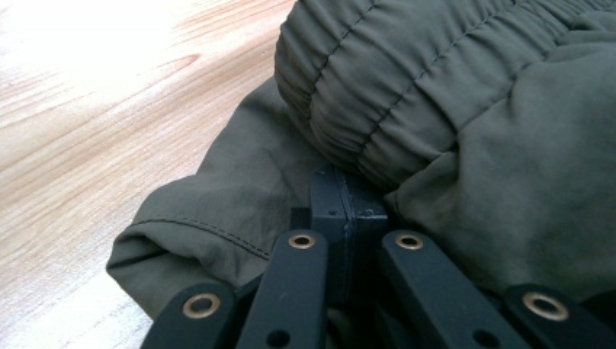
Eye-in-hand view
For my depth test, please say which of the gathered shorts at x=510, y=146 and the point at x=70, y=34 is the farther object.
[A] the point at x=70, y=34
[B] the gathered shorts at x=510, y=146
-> A
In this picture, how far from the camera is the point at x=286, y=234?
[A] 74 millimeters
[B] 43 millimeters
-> A
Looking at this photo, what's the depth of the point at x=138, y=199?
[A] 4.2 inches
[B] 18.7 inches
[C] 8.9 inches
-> A
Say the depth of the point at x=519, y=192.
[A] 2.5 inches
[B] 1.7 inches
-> A
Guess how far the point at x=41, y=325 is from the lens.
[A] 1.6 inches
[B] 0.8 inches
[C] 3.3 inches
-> C
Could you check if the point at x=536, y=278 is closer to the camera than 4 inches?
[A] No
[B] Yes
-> B
